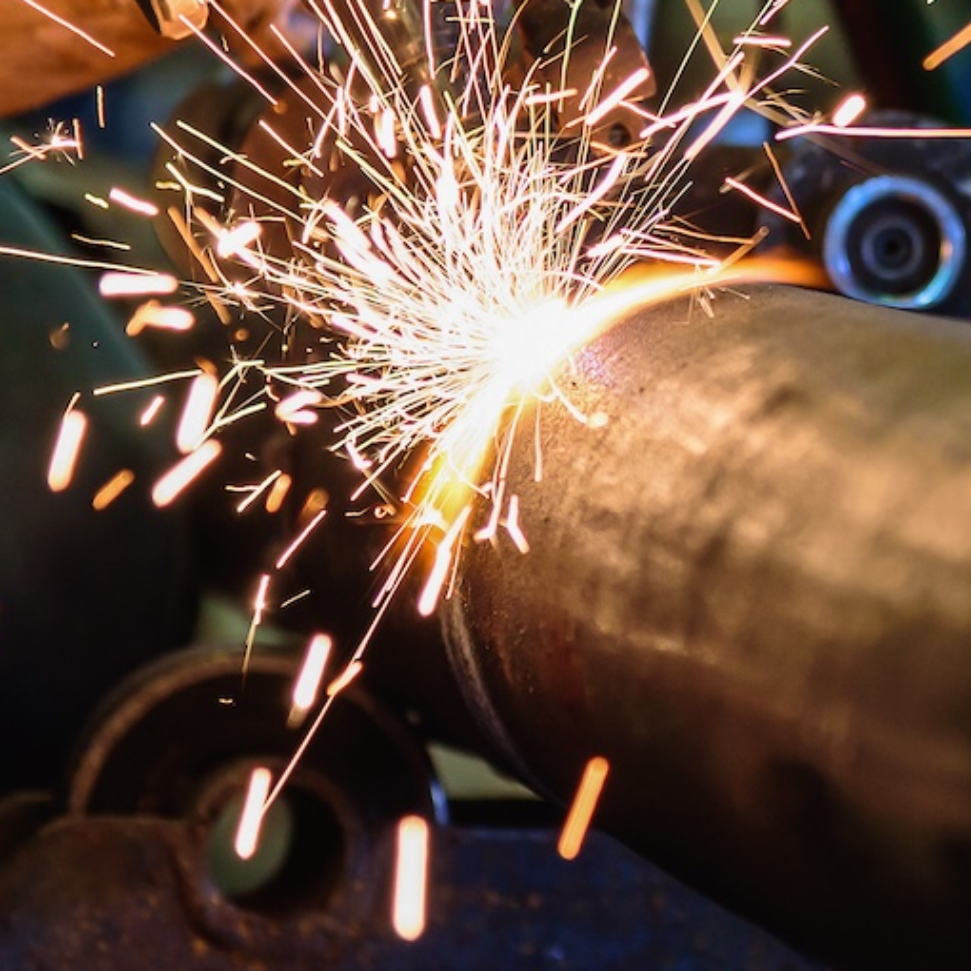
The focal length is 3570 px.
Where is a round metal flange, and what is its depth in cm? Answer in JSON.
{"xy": [238, 735], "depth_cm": 97.7}
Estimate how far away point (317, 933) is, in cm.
96.1
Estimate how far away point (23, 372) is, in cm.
131.3
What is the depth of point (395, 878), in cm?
96.2
